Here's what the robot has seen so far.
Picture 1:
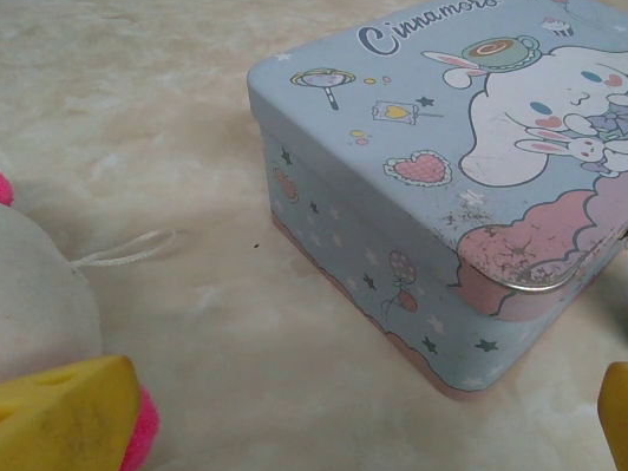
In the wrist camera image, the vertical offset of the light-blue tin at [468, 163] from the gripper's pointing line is 0.024 m up.
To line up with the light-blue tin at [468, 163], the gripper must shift right.
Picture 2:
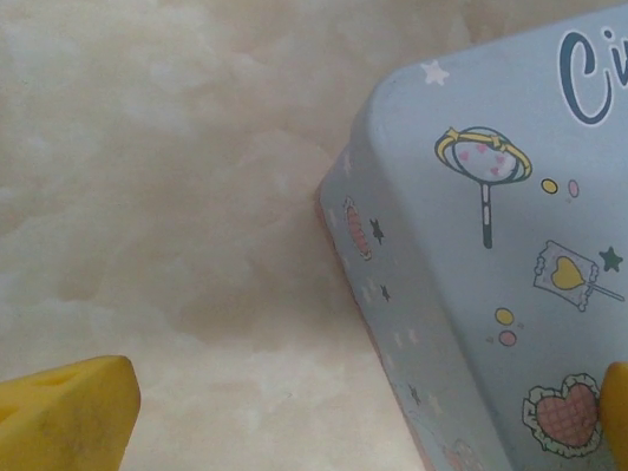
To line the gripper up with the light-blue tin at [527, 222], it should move 0.034 m to the right and 0.027 m up.
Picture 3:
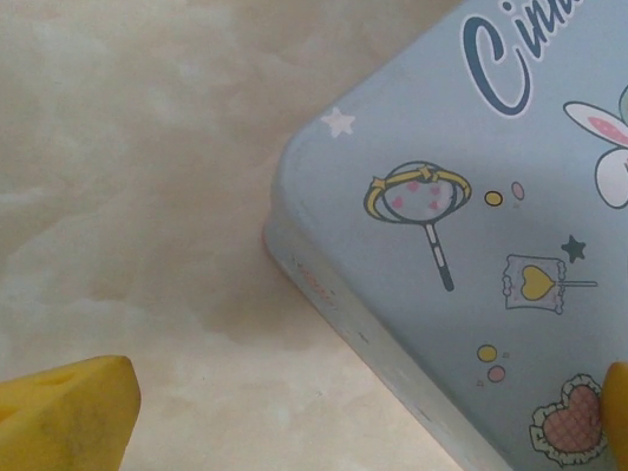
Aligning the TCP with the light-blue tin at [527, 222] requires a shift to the right.
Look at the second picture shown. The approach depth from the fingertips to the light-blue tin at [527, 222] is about 0.020 m.
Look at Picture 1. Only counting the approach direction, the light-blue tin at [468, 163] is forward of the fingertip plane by 0.063 m.
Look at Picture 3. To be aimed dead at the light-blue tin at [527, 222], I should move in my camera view up.
